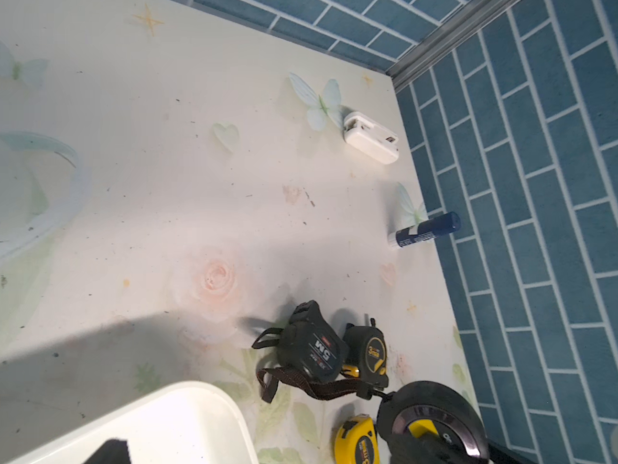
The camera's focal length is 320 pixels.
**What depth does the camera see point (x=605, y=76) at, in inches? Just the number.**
20.0

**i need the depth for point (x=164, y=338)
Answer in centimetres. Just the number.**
26.1

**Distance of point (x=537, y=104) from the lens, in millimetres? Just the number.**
553

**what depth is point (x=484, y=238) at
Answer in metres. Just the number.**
0.607

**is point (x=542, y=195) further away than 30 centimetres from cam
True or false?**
true

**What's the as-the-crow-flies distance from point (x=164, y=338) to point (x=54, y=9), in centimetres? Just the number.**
29.4

